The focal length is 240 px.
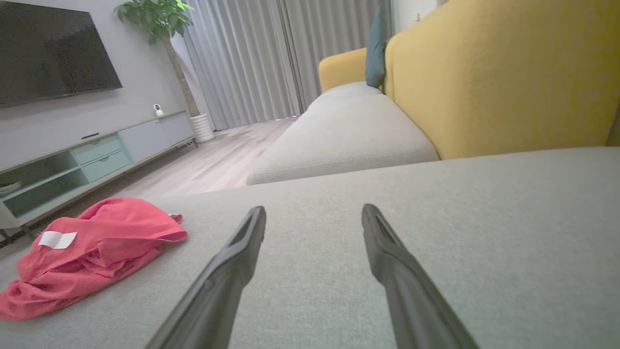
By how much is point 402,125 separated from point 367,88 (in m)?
1.289

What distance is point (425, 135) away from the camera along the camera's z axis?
2.266 ft

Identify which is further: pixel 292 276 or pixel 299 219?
pixel 299 219

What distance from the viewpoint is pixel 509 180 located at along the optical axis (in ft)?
1.024

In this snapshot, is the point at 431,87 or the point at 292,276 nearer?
the point at 292,276

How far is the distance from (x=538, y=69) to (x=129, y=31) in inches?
148.43

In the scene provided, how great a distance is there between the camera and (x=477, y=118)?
490 mm

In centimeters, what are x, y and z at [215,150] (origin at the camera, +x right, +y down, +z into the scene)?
(-108.4, -49.9, 273.6)

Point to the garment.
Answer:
(106,233)

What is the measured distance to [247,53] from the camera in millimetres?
3515

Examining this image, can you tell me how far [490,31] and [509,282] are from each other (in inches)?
18.38

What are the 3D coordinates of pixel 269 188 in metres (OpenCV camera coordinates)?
(-0.082, -0.010, 0.477)

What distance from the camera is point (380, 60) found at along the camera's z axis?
1596mm

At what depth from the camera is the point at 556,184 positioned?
0.284 metres

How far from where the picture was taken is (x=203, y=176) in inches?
76.95

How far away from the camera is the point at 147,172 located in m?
2.509

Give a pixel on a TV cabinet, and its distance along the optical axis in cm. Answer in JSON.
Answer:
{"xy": [97, 155], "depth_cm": 194.1}

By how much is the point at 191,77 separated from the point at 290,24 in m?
1.690

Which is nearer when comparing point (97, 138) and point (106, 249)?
point (106, 249)
